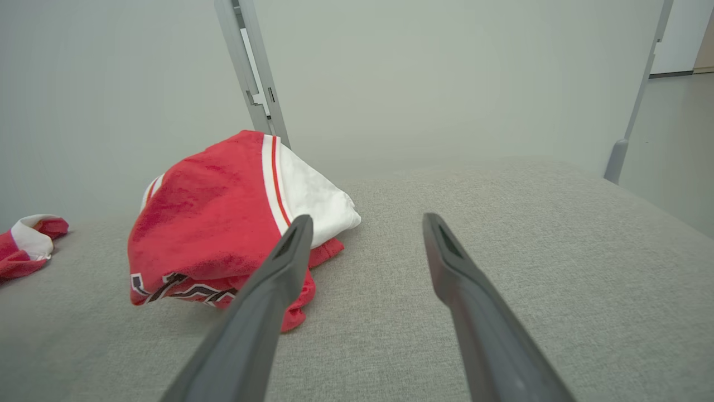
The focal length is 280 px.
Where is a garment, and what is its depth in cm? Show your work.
Pixel: (221, 205)
Edges: (130, 270), (323, 177)
Size in the image = √((323 − 130)² + (270 − 177)²) = 214 px
True size ≈ 18.2 cm
Distance = focal length × true size / size in the image = 280 × 18.2 / 214 = 23.8 cm
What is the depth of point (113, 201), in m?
0.80
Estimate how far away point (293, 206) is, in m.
0.25
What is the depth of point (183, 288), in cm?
19.8
